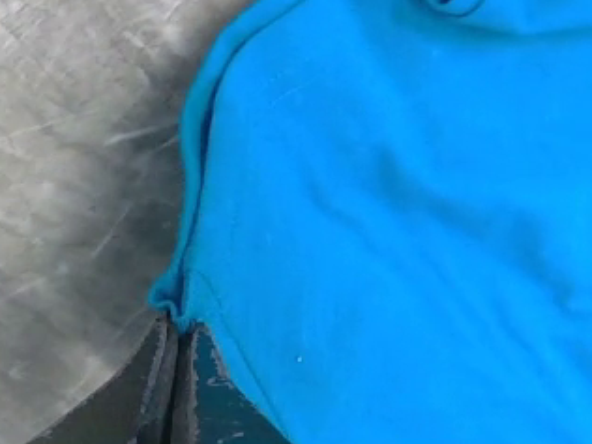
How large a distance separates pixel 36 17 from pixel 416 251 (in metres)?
0.15

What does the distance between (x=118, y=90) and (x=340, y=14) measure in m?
0.08

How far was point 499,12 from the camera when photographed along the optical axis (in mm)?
254

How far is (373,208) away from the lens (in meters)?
0.26

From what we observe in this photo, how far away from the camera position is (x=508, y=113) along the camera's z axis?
0.29 metres

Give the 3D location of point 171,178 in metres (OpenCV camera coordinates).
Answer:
(-0.038, -0.013, 0.221)

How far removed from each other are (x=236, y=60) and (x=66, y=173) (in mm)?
60

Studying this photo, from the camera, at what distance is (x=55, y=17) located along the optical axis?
19.3 cm

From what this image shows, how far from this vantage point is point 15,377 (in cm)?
20.5

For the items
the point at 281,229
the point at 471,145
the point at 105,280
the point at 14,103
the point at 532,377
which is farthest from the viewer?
the point at 532,377

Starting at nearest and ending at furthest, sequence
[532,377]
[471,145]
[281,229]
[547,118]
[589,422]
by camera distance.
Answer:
1. [281,229]
2. [471,145]
3. [547,118]
4. [532,377]
5. [589,422]

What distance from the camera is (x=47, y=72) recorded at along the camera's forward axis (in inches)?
7.65

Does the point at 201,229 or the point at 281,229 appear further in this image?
the point at 281,229

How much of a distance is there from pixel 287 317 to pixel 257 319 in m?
0.01

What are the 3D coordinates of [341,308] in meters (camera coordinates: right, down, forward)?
(0.016, 0.031, 0.262)

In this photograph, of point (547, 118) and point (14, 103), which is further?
point (547, 118)

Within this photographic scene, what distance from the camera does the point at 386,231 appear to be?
0.27 meters

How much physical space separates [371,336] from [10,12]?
165 mm

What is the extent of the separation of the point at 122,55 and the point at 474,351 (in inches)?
7.24

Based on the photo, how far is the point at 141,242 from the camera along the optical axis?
220 millimetres

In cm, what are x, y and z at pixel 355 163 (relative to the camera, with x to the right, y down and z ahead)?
(1.9, -1.9, 25.1)

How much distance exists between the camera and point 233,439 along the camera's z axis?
85mm
